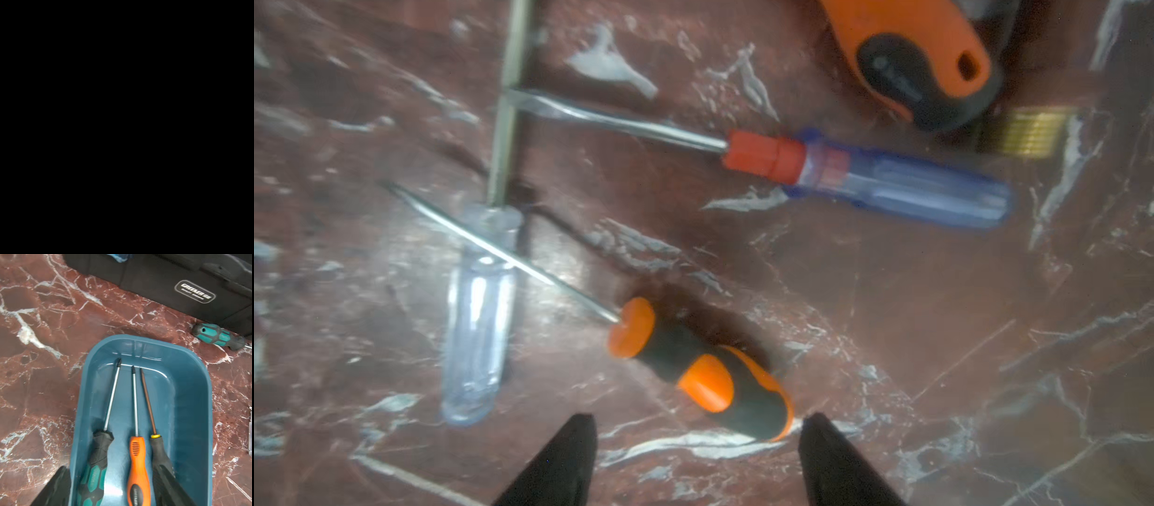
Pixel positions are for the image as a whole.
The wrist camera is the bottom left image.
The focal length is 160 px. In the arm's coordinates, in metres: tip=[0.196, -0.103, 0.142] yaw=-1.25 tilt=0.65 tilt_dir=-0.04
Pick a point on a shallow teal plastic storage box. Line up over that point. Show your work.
Shallow teal plastic storage box: at (188, 401)
Going straight down, the gripper lands at: (88, 435)
Offset right in the image ≈ 0.144 m
Offset up in the image ≈ 0.043 m
Image right, in the arm's axes = (cos(yaw), sin(yaw)) = (cos(-1.25), sin(-1.25)) = (0.315, -0.949)
Image up, in the arm's axes = (-sin(yaw), cos(yaw)) = (0.949, 0.315)
Move = offset right × image right + offset up × image up = 0.144 × (0.315, -0.949) + 0.043 × (0.949, 0.315) = (0.086, -0.123) m
New position = tip + move = (0.196, -0.103) + (0.086, -0.123) = (0.282, -0.226) m
Length of the move = √(0.086² + (-0.123)²) = 0.150 m
Lined up already (within 0.02 m)? 0.150 ≥ 0.02, so no
